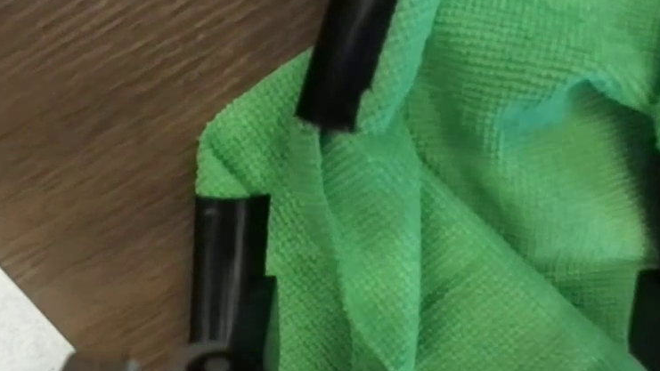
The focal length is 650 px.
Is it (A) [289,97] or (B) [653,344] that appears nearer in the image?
(B) [653,344]

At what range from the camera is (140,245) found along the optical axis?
0.626 feet

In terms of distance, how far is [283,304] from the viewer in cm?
17.7

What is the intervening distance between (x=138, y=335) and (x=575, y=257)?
0.427ft

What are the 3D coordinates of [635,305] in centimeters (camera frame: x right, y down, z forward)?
(7.5, 3.0, 15.7)

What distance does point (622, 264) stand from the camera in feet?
0.559

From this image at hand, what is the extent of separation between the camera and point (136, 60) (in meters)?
0.175

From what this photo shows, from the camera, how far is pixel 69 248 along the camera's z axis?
190mm

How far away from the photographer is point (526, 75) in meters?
0.159

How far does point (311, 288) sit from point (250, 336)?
0.174 feet

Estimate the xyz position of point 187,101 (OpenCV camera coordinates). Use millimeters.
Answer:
(-38, -22, 179)

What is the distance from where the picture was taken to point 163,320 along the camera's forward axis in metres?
0.198

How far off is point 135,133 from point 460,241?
0.303ft

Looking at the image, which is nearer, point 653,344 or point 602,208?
point 653,344

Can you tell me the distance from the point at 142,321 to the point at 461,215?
101mm

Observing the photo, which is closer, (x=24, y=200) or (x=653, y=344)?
(x=653, y=344)

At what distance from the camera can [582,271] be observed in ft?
0.569

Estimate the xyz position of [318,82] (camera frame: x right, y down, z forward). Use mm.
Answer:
(-3, -25, 161)

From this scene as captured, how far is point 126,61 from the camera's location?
6.88 inches

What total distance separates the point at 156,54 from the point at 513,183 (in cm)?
9.9

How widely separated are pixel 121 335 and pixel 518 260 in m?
0.120
